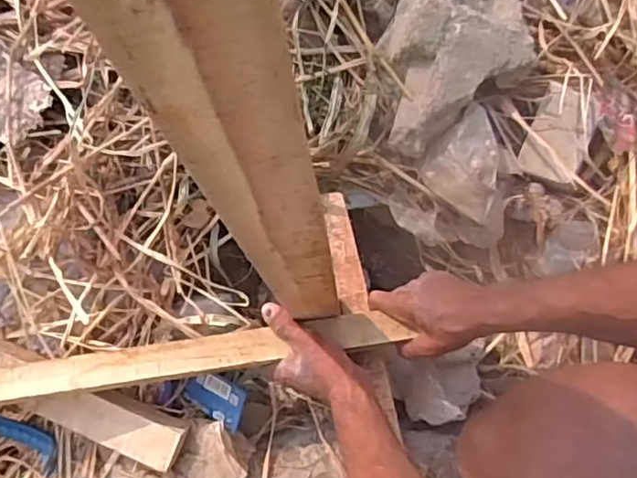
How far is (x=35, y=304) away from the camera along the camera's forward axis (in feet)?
2.282

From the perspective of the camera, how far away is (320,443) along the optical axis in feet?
2.370

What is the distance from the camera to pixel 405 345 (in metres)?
0.649

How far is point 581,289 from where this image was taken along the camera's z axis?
0.514 metres

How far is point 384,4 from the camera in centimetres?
78.6

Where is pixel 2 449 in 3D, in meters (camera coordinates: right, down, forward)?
(-0.392, 0.261, 0.709)

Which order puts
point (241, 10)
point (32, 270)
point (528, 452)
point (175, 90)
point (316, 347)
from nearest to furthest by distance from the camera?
point (241, 10), point (175, 90), point (528, 452), point (316, 347), point (32, 270)

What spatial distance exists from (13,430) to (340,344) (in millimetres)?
424

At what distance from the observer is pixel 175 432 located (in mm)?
664

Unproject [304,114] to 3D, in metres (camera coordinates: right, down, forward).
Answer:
(-0.017, -0.158, 0.723)

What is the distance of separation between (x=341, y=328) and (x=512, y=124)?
0.373 meters

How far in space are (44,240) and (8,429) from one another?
0.257 metres

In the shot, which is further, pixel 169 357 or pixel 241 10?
pixel 169 357

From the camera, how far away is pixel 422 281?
0.646m

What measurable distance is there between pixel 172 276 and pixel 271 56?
0.537m

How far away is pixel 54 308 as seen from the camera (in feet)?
2.308

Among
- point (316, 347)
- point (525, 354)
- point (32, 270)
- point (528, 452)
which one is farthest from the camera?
point (525, 354)

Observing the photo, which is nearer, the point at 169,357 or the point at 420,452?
the point at 169,357

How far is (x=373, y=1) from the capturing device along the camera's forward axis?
79.3 centimetres

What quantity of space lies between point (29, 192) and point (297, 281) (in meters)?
0.355

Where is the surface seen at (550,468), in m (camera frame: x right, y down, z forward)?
(0.107, 0.106, 0.263)

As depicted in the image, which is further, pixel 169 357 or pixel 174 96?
pixel 169 357

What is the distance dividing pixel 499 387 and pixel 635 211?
29.1cm
